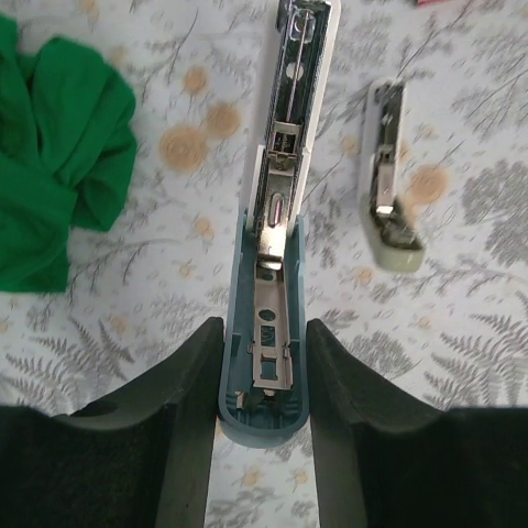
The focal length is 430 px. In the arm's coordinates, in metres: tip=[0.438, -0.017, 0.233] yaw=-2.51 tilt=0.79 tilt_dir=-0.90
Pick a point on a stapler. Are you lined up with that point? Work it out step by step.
Stapler: pixel (264, 406)
Where the gripper would land, going straight down: (262, 323)
Error right in the picture ≈ 0.002 m
Error up in the picture ≈ -0.020 m
Picture right, in the arm's axes = (cos(yaw), sin(yaw)) = (cos(-2.51), sin(-2.51)) = (-0.807, -0.590)
Picture up, in the arm's axes = (-sin(yaw), cos(yaw)) = (0.590, -0.807)
Move = error right × picture right + error up × picture up = 0.002 × (-0.807, -0.590) + (-0.020) × (0.590, -0.807) = (-0.013, 0.015) m
Goal = tip + move = (0.438, -0.017) + (-0.013, 0.015) = (0.425, -0.002) m
Length of the move = √((-0.013)² + 0.015²) = 0.01985 m
Lined up (within 0.02 m)? 0.01985 < 0.02, so yes
